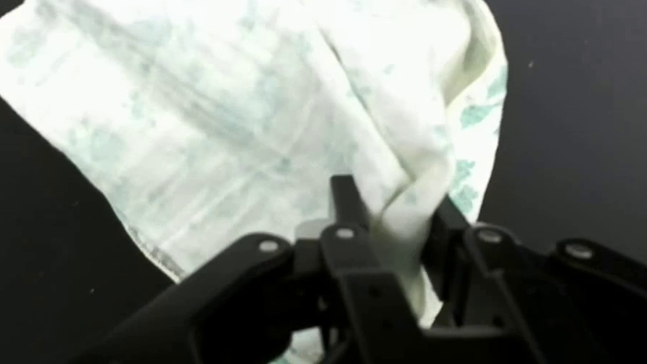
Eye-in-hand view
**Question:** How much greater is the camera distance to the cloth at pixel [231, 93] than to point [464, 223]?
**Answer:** About 2.9 centimeters.

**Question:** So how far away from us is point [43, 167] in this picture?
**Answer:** About 20.4 centimeters.

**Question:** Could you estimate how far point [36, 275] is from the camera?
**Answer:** About 21.9 centimeters.

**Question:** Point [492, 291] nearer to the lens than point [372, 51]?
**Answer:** Yes.

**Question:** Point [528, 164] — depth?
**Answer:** About 22.9 centimeters.

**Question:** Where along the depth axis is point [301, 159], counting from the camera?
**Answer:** About 17.6 centimeters.

